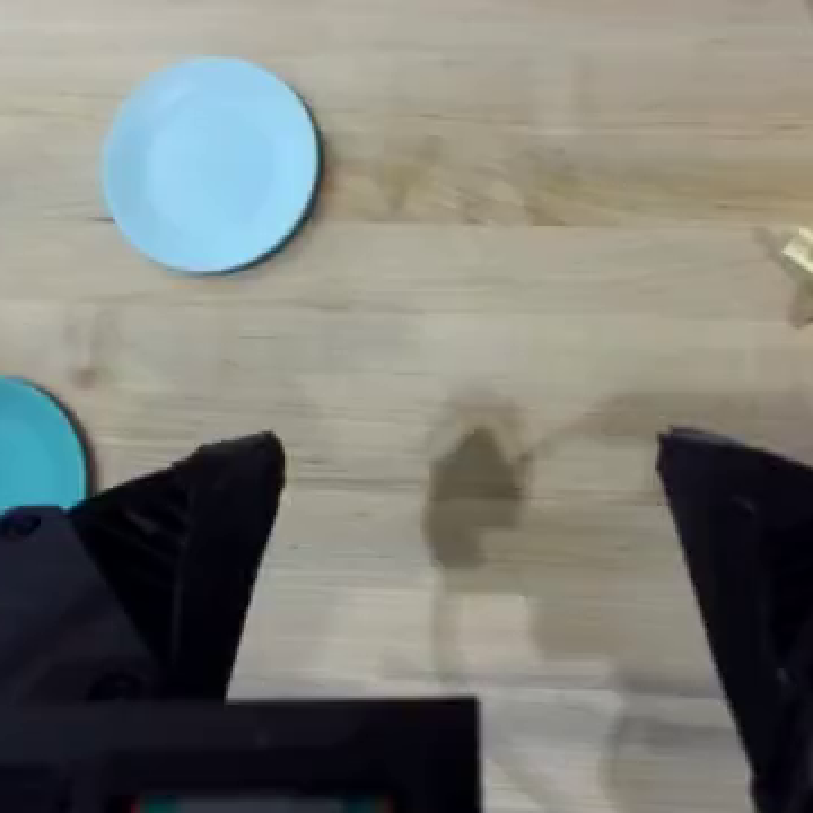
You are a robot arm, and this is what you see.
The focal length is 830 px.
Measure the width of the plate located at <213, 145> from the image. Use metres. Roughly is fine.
I'd say 0.11 m.

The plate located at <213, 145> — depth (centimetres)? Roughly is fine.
It's about 43 cm away.

